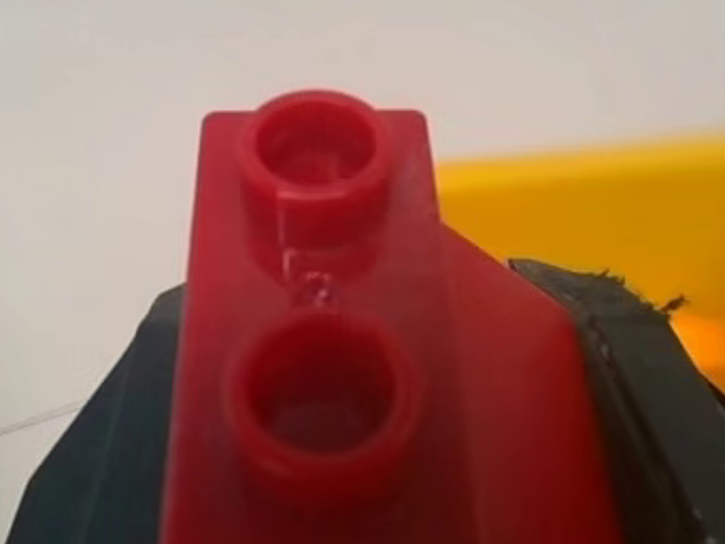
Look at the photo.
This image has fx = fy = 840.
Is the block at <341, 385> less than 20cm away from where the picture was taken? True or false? true
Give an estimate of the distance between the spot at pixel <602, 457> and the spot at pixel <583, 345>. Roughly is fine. around 1cm
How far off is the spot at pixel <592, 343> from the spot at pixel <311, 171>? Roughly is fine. around 3cm
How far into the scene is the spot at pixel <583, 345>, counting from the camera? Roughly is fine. around 7cm
